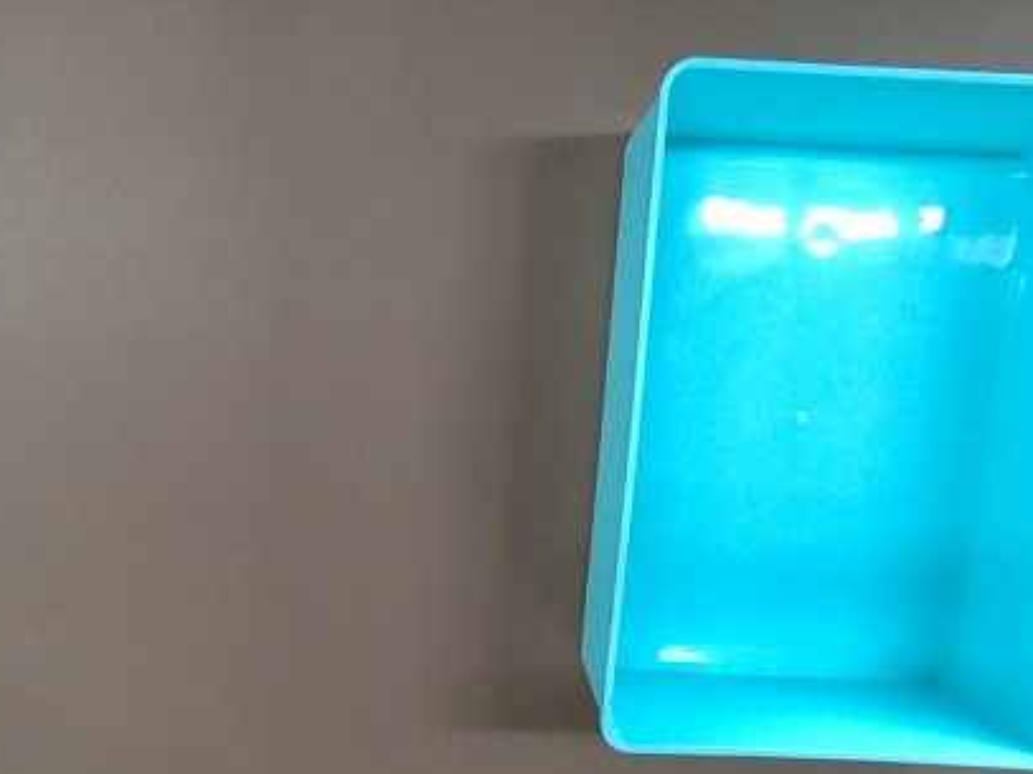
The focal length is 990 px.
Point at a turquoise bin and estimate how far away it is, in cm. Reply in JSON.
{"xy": [892, 293], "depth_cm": 53.7}
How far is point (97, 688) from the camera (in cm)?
58.3
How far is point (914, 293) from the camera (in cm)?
53.7
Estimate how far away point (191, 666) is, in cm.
58.0
